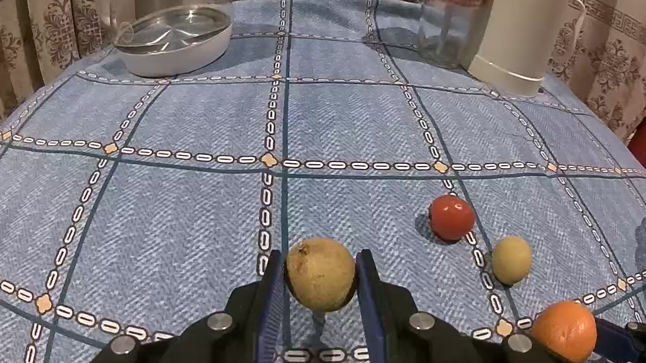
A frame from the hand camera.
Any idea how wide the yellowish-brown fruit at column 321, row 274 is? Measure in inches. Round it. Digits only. 1
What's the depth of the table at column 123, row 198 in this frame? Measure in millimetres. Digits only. 184
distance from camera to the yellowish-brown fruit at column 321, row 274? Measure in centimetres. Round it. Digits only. 11
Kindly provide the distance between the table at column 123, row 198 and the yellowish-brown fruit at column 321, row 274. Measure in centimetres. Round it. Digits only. 15
